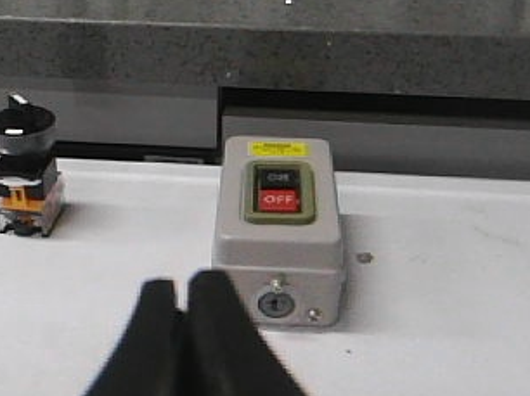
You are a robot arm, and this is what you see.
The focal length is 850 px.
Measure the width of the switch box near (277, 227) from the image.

Width-wise, the switch box near (277, 227) comes in at 5.5 centimetres.

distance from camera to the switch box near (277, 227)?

The switch box near (277, 227) appears at a camera distance of 38.5 centimetres.

